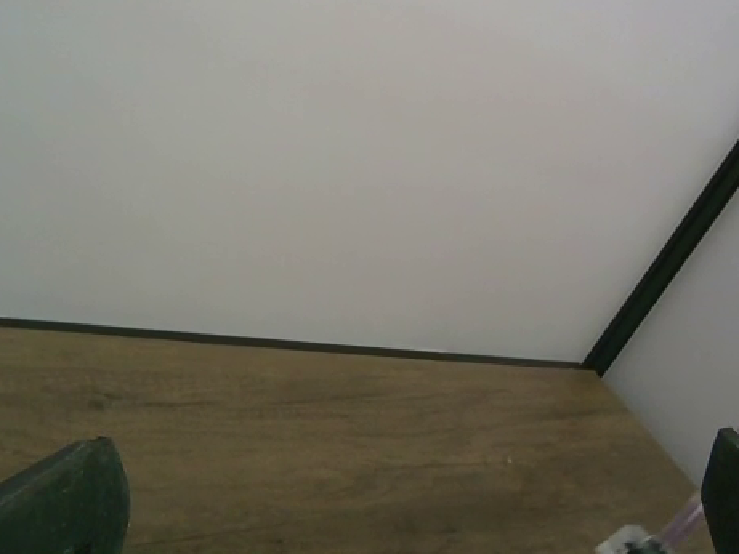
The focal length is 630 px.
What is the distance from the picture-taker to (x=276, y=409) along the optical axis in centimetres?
63.0

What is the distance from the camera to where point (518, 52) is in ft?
2.109

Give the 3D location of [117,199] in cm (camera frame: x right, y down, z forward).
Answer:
(-22.8, -7.1, 58.3)

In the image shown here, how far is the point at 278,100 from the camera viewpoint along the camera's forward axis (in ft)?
1.909

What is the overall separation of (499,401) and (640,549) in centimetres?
46.1

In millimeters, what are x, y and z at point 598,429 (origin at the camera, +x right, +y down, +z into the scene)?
(310, 207, 838)

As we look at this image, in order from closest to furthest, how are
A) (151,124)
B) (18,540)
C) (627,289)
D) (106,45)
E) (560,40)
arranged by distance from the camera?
(18,540)
(106,45)
(151,124)
(560,40)
(627,289)

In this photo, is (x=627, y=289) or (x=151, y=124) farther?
(x=627, y=289)

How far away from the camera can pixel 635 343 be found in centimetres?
98.4

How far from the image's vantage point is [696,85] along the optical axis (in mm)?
766

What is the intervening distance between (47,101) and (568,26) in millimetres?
506

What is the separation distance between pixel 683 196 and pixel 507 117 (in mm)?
368

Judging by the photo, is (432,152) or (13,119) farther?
(432,152)

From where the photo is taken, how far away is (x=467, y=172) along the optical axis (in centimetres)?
71.1

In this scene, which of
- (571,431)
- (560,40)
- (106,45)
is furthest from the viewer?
(571,431)

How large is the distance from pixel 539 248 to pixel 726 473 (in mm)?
768

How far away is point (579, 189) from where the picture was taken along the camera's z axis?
797mm

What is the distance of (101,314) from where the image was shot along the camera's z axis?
64.6 cm

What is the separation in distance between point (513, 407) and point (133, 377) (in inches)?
18.03

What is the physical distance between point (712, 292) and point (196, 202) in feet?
2.385

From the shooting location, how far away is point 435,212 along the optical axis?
0.729m

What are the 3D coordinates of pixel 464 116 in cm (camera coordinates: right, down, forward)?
(10.2, -17.4, 66.5)
